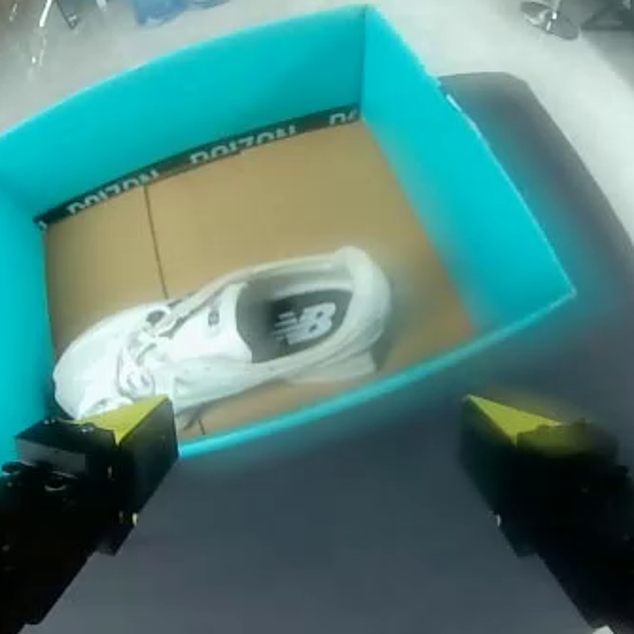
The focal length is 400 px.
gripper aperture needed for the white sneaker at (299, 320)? About 7.3 centimetres
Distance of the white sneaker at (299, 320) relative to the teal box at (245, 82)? About 21.6 centimetres
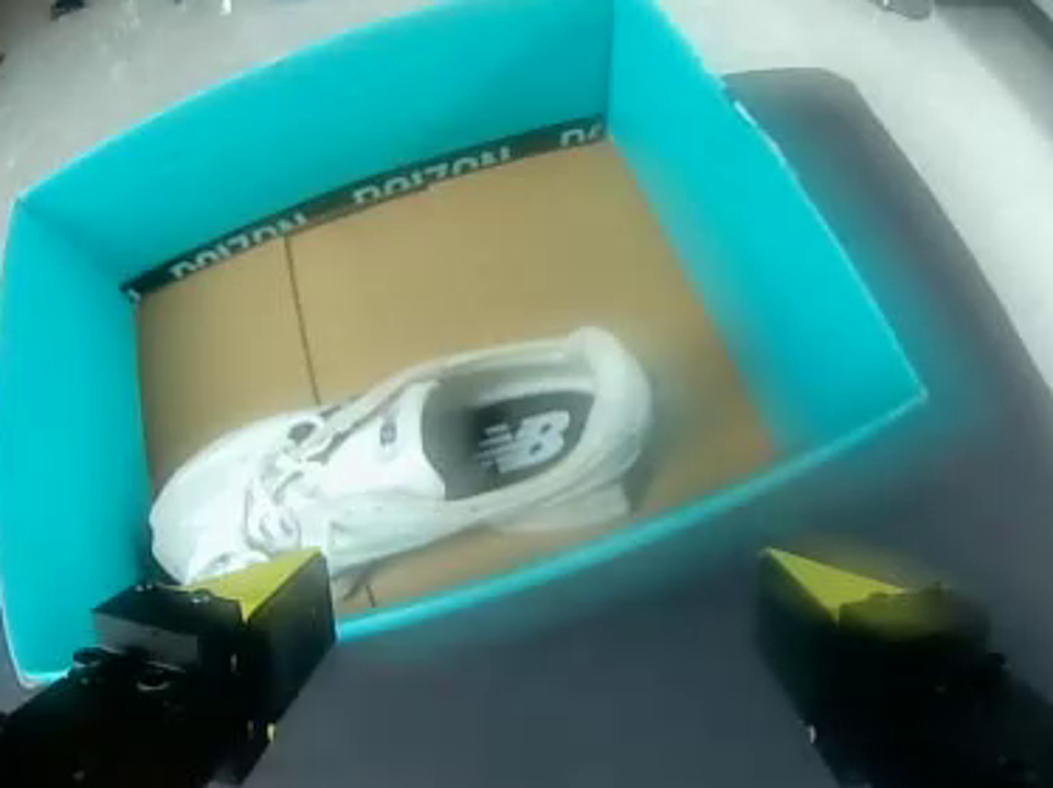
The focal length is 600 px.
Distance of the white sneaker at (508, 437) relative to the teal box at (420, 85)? About 21.4 centimetres
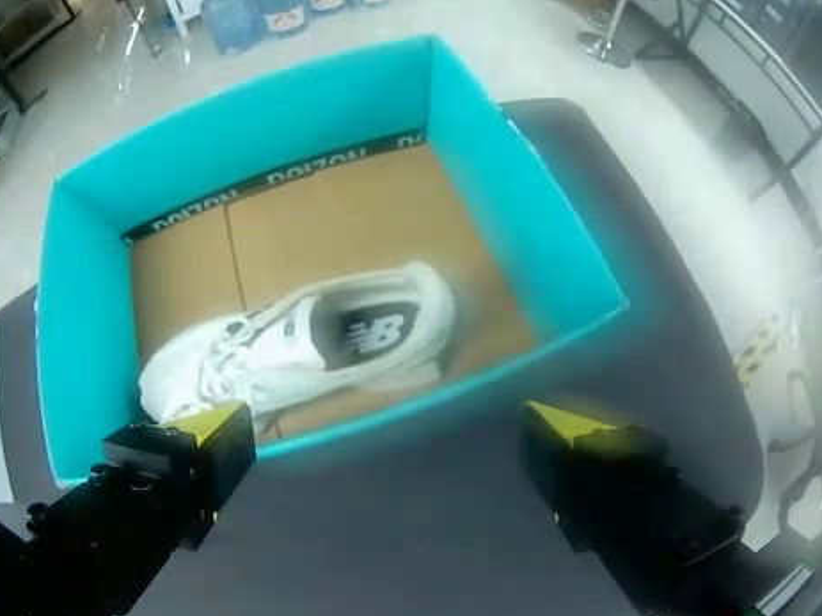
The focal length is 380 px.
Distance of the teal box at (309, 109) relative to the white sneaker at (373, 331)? About 21.6 centimetres
